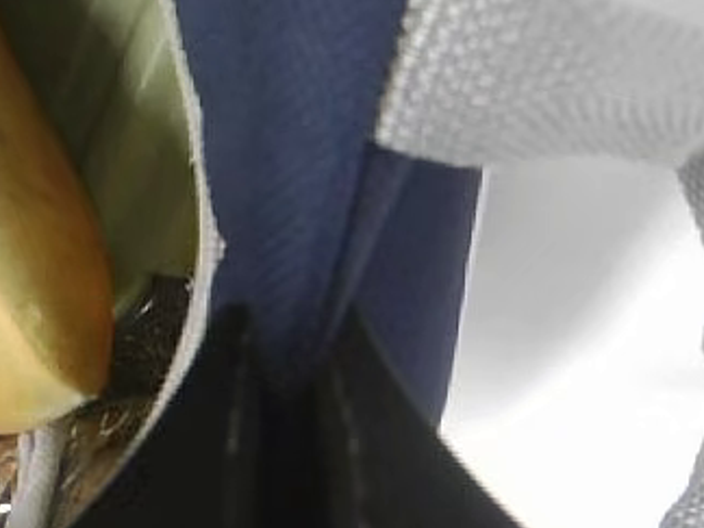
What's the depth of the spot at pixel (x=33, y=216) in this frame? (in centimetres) About 19.2 centimetres.
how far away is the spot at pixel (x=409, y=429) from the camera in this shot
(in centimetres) About 9.2 centimetres.
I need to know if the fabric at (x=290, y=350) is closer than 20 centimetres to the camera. Yes.
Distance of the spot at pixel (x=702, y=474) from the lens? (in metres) About 0.263 metres.
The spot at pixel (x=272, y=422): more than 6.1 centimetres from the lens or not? Yes.
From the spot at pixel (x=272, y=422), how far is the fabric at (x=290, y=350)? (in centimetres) About 1.2 centimetres.
